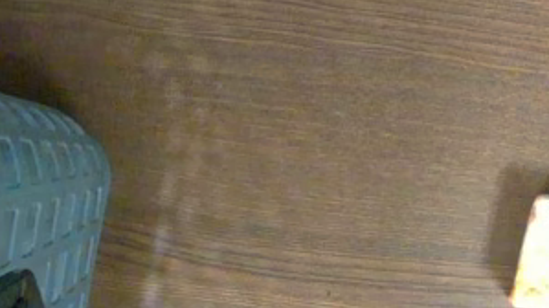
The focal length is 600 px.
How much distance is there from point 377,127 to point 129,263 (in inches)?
7.97

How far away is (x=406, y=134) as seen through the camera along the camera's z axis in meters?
0.42

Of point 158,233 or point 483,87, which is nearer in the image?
point 483,87

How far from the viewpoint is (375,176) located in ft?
1.39

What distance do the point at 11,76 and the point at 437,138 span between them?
31.6cm

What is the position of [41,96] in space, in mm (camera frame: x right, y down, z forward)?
(-170, -44, 457)

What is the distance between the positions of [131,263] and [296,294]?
0.12 m

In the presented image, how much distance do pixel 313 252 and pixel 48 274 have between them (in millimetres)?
170

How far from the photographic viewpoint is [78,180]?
1.257 ft

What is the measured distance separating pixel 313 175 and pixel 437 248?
102 mm

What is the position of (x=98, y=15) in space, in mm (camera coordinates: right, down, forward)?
(-129, -103, 449)

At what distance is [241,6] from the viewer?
0.43 m

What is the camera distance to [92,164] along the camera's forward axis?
1.368 feet

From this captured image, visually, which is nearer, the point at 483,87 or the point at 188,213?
the point at 483,87

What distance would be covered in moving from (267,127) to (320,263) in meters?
0.10

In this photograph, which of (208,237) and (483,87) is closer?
(483,87)

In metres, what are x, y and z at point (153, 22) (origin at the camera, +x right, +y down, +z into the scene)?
(-0.088, -0.097, 0.443)

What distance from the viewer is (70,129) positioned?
1.329ft

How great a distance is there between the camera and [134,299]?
1.483 ft

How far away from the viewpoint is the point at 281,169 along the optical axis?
1.421 ft

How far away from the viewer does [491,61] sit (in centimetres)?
40.8
